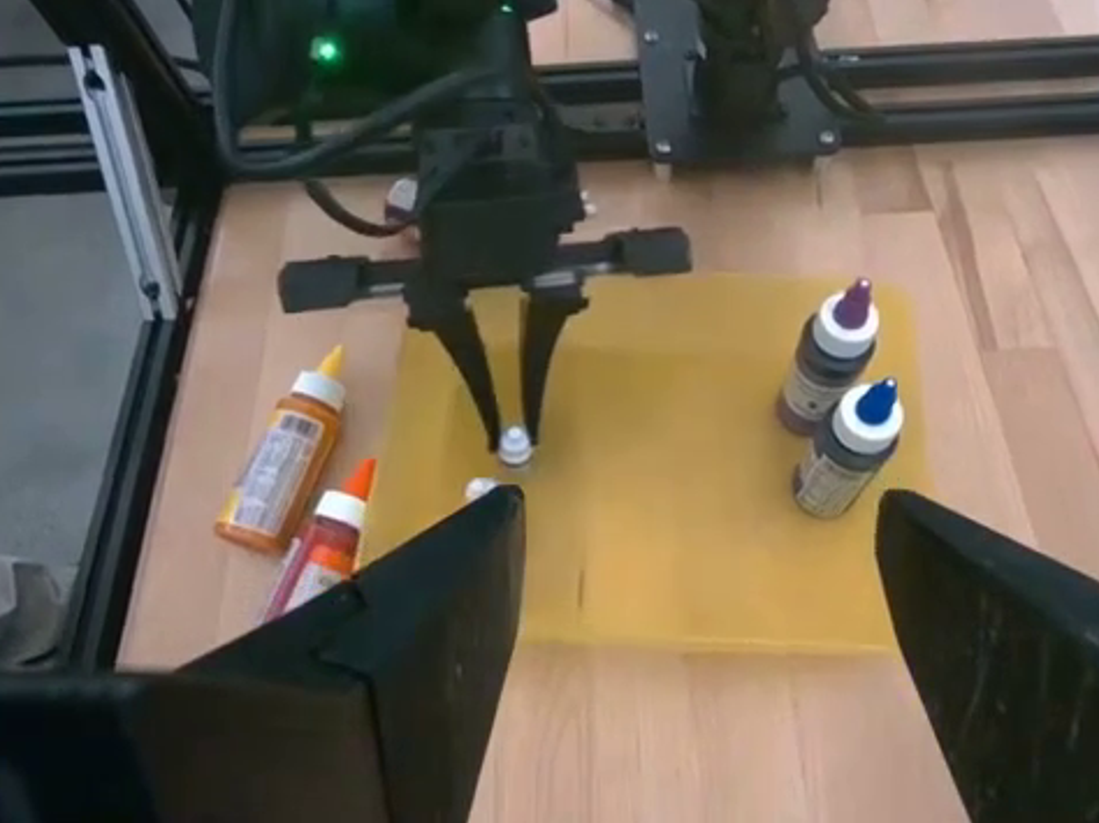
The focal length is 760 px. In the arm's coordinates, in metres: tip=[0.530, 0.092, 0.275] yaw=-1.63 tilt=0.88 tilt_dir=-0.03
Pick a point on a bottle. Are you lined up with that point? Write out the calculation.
Bottle: pixel (258, 518)
Where the gripper would land if it went straight down: (680, 744)
Error right in the image: about -0.205 m
Error up in the image: about 0.098 m
Image right, in the arm's axes = (cos(yaw), sin(yaw)) = (cos(-1.63), sin(-1.63)) = (-0.059, -0.998)
Image up, in the arm's axes = (-sin(yaw), cos(yaw)) = (0.998, -0.059)
Move = error right * image right + error up * image up = -0.205 * (-0.059, -0.998) + 0.098 * (0.998, -0.059) = (0.110, 0.199) m
Goal = tip + move = (0.530, 0.092) + (0.110, 0.199) = (0.640, 0.291) m
Distance to move = sqrt(0.110^2 + 0.199^2) = 0.227 m
Lined up (within 0.02 m)? 0.227 >= 0.02, so no
